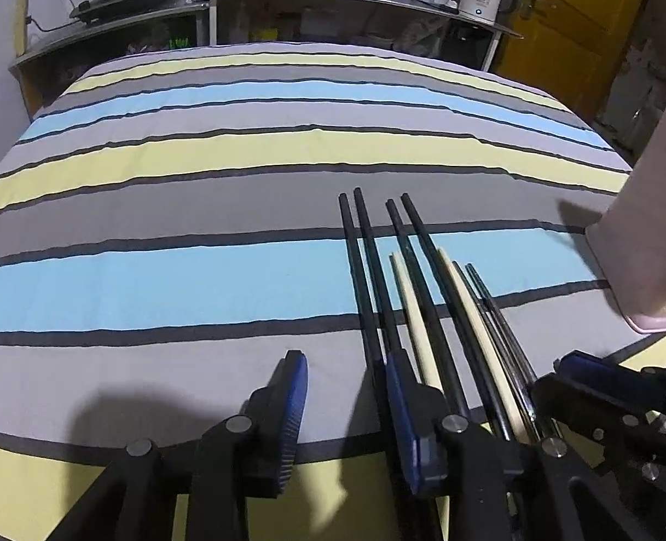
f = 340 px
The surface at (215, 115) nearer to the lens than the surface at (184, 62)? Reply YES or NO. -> YES
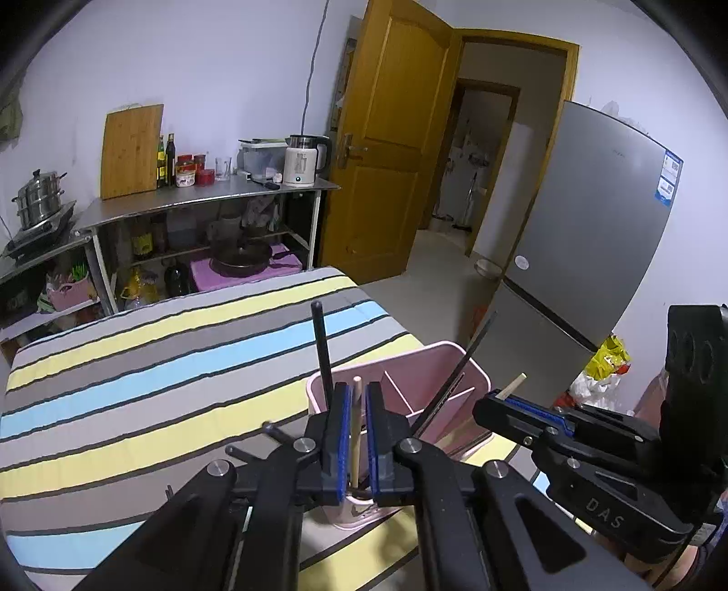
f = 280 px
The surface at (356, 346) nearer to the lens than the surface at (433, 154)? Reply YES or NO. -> YES
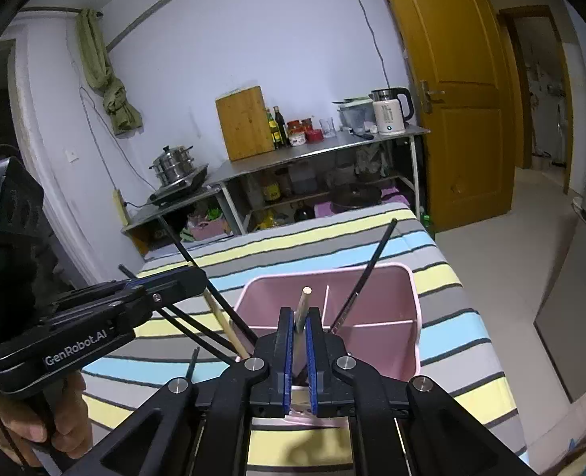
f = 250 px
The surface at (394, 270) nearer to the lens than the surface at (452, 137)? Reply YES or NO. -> YES
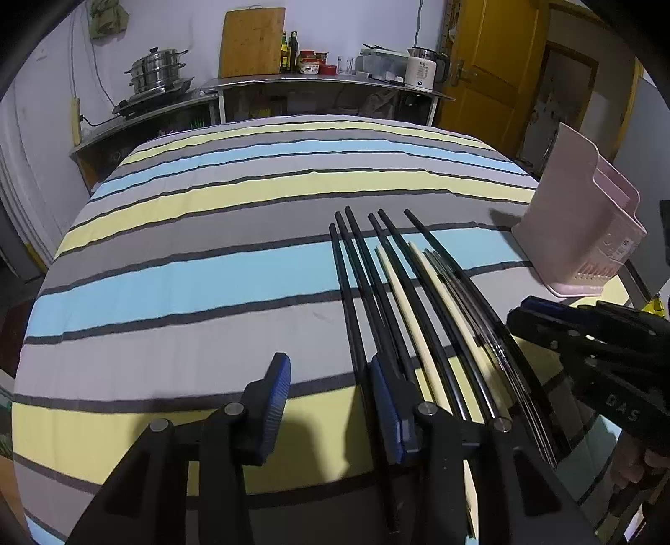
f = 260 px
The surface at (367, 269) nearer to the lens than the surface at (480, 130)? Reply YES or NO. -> YES
